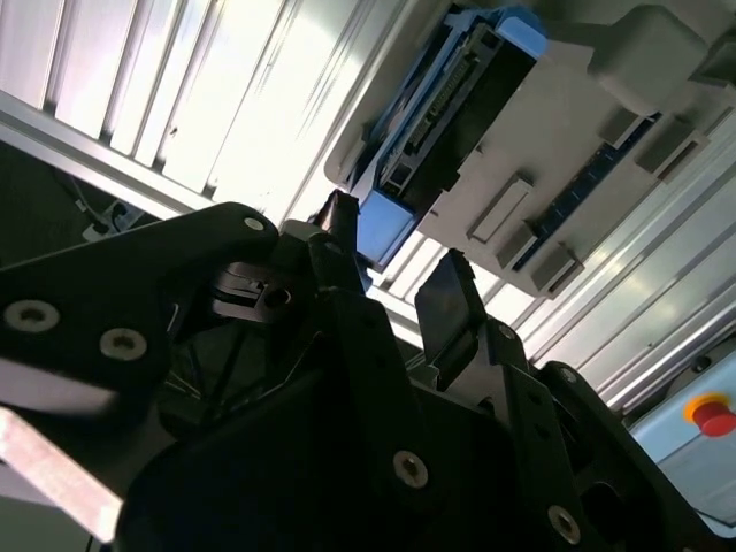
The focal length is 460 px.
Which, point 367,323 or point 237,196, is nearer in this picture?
point 367,323

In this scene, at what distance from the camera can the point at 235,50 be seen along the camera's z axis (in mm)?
295

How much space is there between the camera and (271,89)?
0.307 meters

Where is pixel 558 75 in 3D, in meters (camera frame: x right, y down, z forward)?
(0.122, -0.126, 0.288)

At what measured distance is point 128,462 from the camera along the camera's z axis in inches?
2.45

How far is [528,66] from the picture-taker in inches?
6.01

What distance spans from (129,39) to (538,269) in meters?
0.332

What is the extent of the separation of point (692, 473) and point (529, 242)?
317 millimetres

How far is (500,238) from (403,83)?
0.443 feet

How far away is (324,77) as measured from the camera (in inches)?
11.90

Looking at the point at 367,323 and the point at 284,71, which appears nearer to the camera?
the point at 367,323

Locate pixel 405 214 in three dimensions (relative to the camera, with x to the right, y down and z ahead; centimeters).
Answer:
(1.5, -2.3, 17.8)

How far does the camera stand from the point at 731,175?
0.325 m

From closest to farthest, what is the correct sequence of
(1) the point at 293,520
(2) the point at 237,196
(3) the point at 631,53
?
(1) the point at 293,520, (3) the point at 631,53, (2) the point at 237,196

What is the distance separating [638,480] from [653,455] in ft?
1.341

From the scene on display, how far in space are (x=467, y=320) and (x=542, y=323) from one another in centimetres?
29.8

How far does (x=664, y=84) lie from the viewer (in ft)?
0.534

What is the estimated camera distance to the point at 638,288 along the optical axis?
37.7 cm

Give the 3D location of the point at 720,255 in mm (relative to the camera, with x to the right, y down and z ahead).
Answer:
(283, -13, 359)

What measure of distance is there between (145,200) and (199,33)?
0.427ft

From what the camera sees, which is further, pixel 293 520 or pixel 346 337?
pixel 346 337

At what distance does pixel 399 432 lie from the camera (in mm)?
70

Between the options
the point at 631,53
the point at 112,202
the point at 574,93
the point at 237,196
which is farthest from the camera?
the point at 112,202
